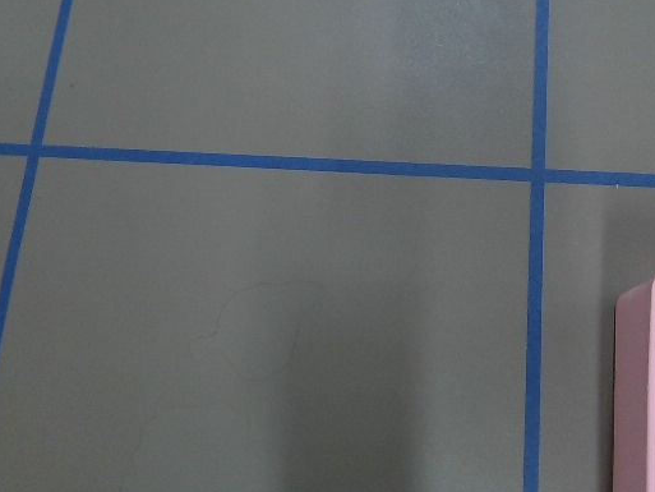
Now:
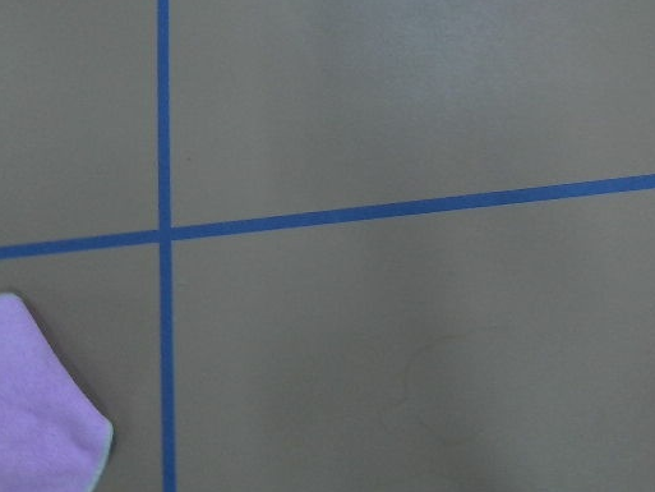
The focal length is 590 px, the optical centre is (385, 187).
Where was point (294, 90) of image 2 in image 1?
[180, 38]
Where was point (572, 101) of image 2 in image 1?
[426, 88]
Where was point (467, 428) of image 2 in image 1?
[268, 369]
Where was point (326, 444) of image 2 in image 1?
[139, 362]
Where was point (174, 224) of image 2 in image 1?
[46, 142]
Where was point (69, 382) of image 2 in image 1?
out of view
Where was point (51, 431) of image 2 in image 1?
out of view
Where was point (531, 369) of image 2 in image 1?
[336, 325]
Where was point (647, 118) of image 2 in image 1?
[490, 114]
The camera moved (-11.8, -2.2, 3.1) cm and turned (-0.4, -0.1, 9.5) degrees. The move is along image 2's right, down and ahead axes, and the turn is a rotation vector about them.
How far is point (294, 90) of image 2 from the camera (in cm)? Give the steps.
Same point in image 1: (180, 38)
Lens distortion: small
Without the rotation = (180, 38) rotated by (0.4, 0.1, -9.5) degrees = (159, 70)
Disparity in x = 159 - 294 = -135 px
Pixels from centre = 159 - 385 = -226 px
Depth = (focal length × move right - pixels from centre × move ahead) / disparity = (590 × (-11.8) - (-226) × 3.1) / (-135) = (-6962 - (-700.6)) / (-135) = -6261.4 / (-135) = 46.4 cm
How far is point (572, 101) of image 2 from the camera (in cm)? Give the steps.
Same point in image 1: (426, 88)
Lens distortion: small
Without the rotation = (426, 88) rotated by (0.4, 0.1, -9.5) degrees = (410, 78)
Disparity in x = 410 - 572 = -162 px
Pixels from centre = 410 - 385 = 25 px
Depth = (focal length × move right - pixels from centre × move ahead) / disparity = (590 × (-11.8) - 25 × 3.1) / (-162) = (-6962 - 77.5) / (-162) = -7039.5 / (-162) = 43.5 cm
